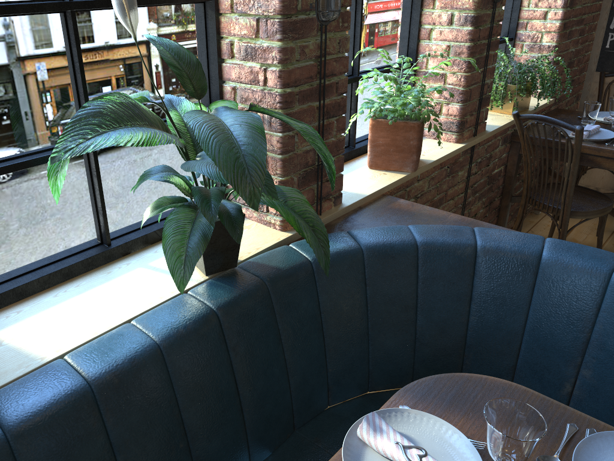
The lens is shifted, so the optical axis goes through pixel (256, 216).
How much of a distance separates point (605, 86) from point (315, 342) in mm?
3370

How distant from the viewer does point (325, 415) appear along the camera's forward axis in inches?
61.7

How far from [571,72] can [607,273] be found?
2.57m

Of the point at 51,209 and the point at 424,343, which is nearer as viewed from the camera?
the point at 51,209

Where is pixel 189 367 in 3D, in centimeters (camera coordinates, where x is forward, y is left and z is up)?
(121, 15, -34)

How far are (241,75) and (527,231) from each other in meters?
2.64

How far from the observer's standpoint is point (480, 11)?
225cm

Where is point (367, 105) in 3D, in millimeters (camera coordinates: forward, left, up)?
(2071, -434, 434)

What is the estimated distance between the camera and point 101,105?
3.45ft

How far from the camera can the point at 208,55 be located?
63.1 inches

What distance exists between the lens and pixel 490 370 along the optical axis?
1.59 m

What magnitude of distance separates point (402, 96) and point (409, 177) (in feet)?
1.08

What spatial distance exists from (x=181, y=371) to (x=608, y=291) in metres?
1.12

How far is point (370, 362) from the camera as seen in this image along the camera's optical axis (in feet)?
5.29

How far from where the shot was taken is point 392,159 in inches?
82.6

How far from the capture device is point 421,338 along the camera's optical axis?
63.4 inches

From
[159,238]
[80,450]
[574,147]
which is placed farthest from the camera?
[574,147]

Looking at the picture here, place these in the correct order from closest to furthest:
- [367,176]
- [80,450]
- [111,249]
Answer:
[80,450] → [111,249] → [367,176]

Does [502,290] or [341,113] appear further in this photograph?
[341,113]

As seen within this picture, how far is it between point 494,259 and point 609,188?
3000 millimetres

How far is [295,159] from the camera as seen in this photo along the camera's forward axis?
159 centimetres

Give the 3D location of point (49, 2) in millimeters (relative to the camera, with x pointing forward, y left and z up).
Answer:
(1195, 470, 484)

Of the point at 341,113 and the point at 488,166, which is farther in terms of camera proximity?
the point at 488,166
